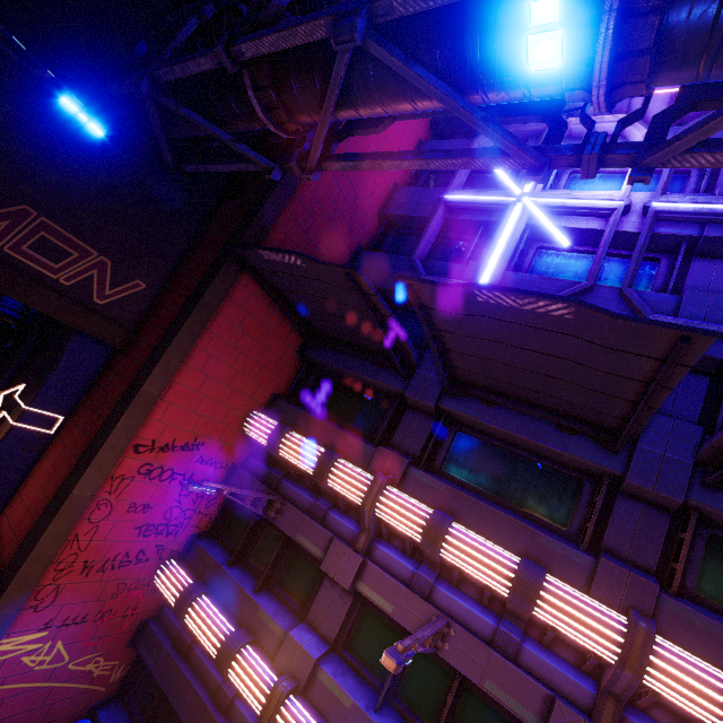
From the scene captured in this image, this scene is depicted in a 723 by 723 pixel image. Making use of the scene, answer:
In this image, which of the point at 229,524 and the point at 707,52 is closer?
the point at 707,52

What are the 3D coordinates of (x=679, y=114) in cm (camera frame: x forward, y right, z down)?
(406, 357, -277)

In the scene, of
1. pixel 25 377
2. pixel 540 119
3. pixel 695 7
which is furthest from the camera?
pixel 25 377

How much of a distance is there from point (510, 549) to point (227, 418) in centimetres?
788

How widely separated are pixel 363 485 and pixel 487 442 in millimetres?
3302

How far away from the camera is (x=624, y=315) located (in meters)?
4.38

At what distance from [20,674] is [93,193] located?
10.8 metres

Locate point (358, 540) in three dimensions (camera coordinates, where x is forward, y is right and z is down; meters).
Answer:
(8.70, -0.07, 4.31)

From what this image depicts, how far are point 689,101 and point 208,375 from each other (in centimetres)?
1003

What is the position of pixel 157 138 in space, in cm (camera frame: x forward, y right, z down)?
(812, -458, -501)

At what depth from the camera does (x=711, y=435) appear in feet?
23.6

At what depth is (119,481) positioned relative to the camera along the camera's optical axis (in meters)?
8.46

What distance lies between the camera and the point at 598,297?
28.9 feet

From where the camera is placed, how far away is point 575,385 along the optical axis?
6645mm

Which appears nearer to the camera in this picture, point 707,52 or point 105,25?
point 707,52

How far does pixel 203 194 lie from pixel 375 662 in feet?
41.6

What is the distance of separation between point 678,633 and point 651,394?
4.21 meters

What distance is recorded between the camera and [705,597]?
6488 mm

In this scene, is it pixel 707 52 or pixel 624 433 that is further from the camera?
pixel 624 433

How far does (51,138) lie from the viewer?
7.42 m

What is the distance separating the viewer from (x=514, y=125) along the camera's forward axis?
11812mm

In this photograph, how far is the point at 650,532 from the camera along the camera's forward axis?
6.93 meters

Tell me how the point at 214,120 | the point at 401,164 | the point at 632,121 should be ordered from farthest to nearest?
1. the point at 214,120
2. the point at 401,164
3. the point at 632,121
